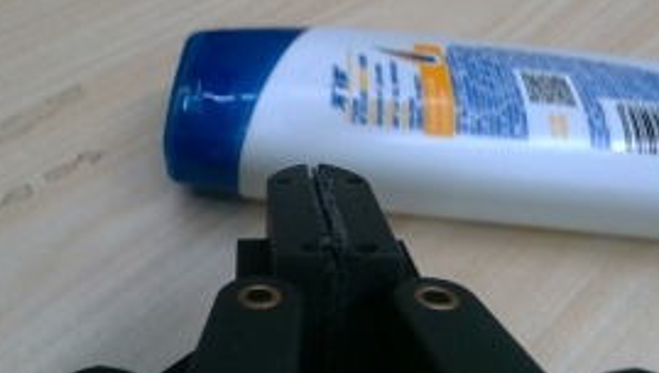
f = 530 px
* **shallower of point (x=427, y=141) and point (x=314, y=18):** point (x=427, y=141)
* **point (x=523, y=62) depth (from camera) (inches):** 6.1
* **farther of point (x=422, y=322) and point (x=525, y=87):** point (x=525, y=87)
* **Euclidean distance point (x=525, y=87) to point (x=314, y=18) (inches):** 3.4
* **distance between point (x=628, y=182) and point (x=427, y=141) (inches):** 2.1
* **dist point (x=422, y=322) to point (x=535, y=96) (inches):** 3.8
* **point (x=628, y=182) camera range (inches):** 5.8
